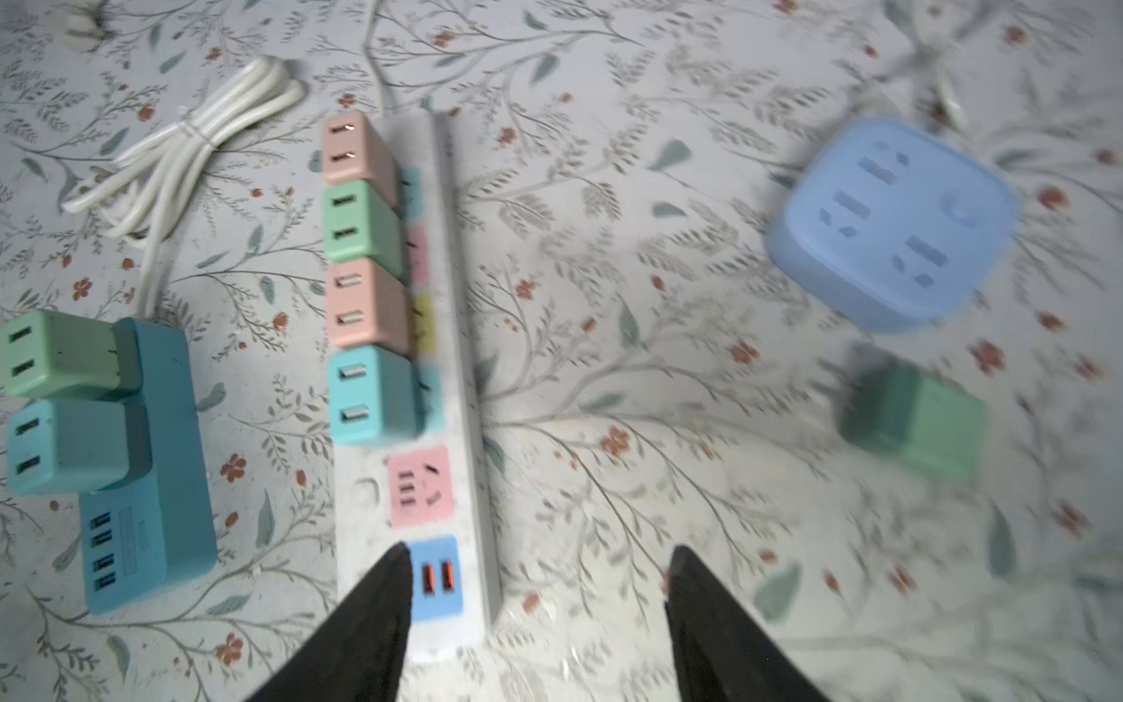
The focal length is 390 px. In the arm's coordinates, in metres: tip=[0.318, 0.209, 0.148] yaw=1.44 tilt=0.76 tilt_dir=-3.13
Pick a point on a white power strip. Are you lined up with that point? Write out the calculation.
White power strip: at (462, 365)
Spot straight below the gripper: (567, 507)
Offset right in the image ≈ -0.057 m
Offset up in the image ≈ 0.073 m
Image right, in the arm's axes = (cos(yaw), sin(yaw)) = (cos(1.44), sin(1.44)) = (0.130, 0.991)
Image up, in the arm's axes = (-sin(yaw), cos(yaw)) = (-0.991, 0.130)
Move = offset right × image right + offset up × image up = -0.057 × (0.130, 0.991) + 0.073 × (-0.991, 0.130) = (-0.080, -0.047) m
New position = tip + move = (0.318, 0.209) + (-0.080, -0.047) = (0.238, 0.162) m
Length of the move = √((-0.080)² + (-0.047)²) = 0.093 m
Lined up (within 0.02 m)? 0.093 ≥ 0.02, so no
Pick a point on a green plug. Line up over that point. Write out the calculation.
Green plug: at (913, 419)
Spot straight below the gripper: (567, 507)
Offset right in the image ≈ 0.170 m
Offset up in the image ≈ 0.041 m
Image right, in the arm's axes = (cos(yaw), sin(yaw)) = (cos(1.44), sin(1.44)) = (0.130, 0.991)
Image up, in the arm's axes = (-sin(yaw), cos(yaw)) = (-0.991, 0.130)
Move = offset right × image right + offset up × image up = 0.170 × (0.130, 0.991) + 0.041 × (-0.991, 0.130) = (-0.019, 0.174) m
New position = tip + move = (0.318, 0.209) + (-0.019, 0.174) = (0.299, 0.383) m
Length of the move = √((-0.019)² + 0.174²) = 0.175 m
Lined up to begin with (within 0.02 m)? 0.175 ≥ 0.02, so no
